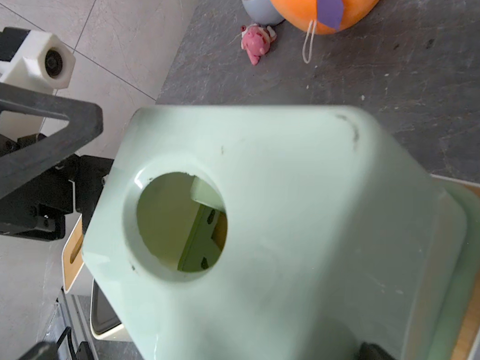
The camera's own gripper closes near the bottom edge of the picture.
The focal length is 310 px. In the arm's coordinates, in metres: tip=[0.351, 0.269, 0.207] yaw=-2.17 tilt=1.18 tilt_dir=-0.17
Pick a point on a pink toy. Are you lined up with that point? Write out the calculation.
Pink toy: pixel (259, 37)
Where the gripper would land, going straight down: (213, 357)
Offset right in the picture ≈ -0.068 m, ignoring height (the point only appears right of the landing spot because of the viewpoint)
Offset up in the picture ≈ 0.368 m
Picture right, in the arm's axes = (cos(yaw), sin(yaw)) = (cos(-2.17), sin(-2.17)) = (-0.564, -0.826)
Picture up, in the arm's axes = (-sin(yaw), cos(yaw)) = (0.826, -0.564)
Move = offset right × picture right + offset up × picture up = -0.068 × (-0.564, -0.826) + 0.368 × (0.826, -0.564) = (0.342, -0.151) m
Target = tip + move = (0.351, 0.269) + (0.342, -0.151) = (0.693, 0.118) m
Distance to move = √(0.342² + (-0.151)²) = 0.374 m
Lined up (within 0.02 m)? 0.374 ≥ 0.02, so no
